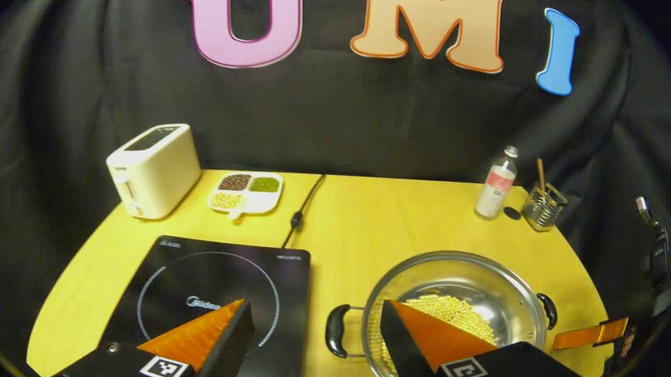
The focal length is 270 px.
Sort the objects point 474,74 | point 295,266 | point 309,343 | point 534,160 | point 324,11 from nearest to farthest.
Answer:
point 309,343, point 295,266, point 324,11, point 474,74, point 534,160

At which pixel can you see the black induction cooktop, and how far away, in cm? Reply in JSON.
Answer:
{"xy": [219, 279], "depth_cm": 30.6}

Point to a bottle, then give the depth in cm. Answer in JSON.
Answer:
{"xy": [497, 182], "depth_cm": 47.3}

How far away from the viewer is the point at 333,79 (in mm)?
505

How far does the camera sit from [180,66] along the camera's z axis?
18.90 inches

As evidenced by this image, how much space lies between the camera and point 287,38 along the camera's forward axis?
44.9 cm

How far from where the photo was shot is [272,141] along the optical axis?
0.604 metres

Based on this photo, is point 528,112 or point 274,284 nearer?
point 274,284

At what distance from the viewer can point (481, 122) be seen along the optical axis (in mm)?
541

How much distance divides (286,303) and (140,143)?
0.510 metres

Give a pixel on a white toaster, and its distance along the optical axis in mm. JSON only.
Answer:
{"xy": [152, 170], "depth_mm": 416}

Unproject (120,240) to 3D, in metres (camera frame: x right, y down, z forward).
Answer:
(-0.441, 0.119, 0.392)

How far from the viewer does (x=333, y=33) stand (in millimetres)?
440

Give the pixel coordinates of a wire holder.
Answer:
(540, 205)

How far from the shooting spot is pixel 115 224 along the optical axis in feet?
1.406

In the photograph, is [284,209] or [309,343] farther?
[284,209]

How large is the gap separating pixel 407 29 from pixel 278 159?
1.495 ft

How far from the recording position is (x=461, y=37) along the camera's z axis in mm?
410

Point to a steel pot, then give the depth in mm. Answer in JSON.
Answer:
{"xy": [488, 288], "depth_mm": 315}

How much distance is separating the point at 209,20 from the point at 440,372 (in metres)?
0.689

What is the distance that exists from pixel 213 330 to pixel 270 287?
0.732ft

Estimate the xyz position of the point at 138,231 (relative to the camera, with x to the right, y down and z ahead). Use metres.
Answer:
(-0.412, 0.100, 0.424)
